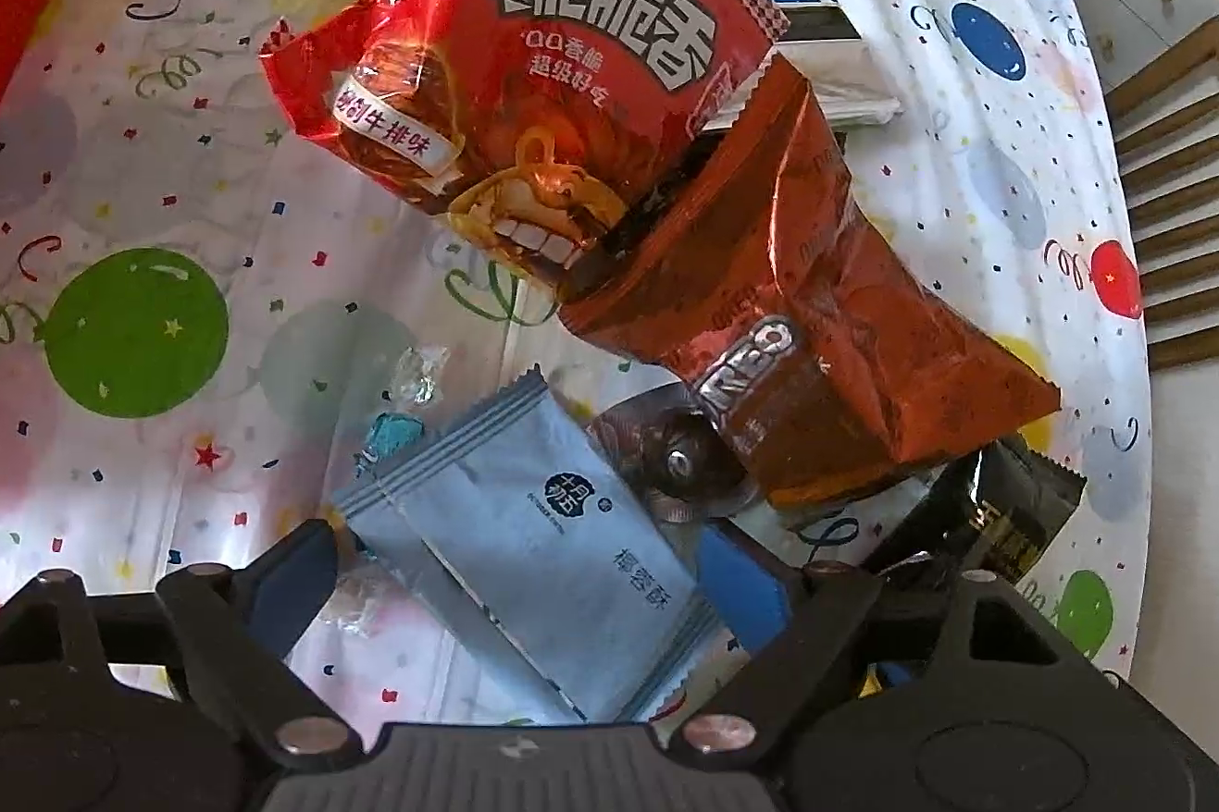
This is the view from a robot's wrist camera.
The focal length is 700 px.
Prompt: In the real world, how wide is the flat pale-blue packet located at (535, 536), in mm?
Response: 51 mm

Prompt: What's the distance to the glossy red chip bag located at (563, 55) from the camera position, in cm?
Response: 13.0 cm

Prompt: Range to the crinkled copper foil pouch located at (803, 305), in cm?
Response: 11.9 cm

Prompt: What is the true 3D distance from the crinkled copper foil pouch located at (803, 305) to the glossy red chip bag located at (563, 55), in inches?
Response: 2.7 in

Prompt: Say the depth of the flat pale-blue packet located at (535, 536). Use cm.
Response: 14.8 cm

